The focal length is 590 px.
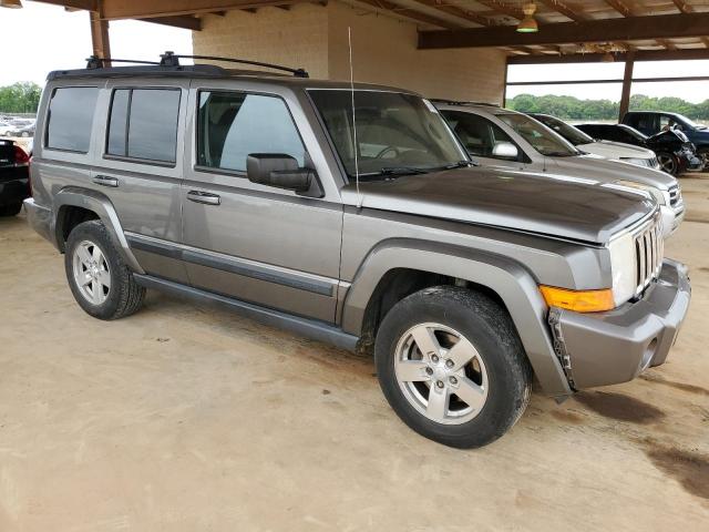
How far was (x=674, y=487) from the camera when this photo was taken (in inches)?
103

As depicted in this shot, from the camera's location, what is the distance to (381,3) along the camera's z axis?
1294 cm

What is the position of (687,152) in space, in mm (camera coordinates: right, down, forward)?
(8150, -2780, 14500)

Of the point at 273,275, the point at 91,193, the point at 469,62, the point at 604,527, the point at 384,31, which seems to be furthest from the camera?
the point at 469,62

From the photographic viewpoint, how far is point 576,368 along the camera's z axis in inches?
99.3

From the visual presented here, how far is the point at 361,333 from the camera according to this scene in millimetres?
3148

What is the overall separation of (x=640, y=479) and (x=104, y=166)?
3.75m

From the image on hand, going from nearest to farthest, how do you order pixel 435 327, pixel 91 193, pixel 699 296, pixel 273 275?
pixel 435 327 → pixel 273 275 → pixel 91 193 → pixel 699 296

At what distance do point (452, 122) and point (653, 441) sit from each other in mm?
4824

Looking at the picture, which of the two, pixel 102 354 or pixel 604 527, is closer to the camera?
pixel 604 527

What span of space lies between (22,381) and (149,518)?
1.65 metres

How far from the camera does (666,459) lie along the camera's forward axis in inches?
111

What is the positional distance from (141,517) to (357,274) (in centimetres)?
146

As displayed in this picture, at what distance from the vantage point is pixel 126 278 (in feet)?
14.2

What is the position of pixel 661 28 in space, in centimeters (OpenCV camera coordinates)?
(681, -526, 1312)

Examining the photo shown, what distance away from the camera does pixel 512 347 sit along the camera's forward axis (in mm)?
2641

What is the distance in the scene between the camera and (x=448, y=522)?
94.3 inches

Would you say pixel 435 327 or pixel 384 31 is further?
pixel 384 31

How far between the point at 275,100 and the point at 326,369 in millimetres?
1658

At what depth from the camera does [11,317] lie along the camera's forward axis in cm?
462

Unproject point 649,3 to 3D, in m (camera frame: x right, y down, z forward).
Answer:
(6.41, -5.69, 12.87)

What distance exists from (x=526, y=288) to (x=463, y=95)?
1736 centimetres
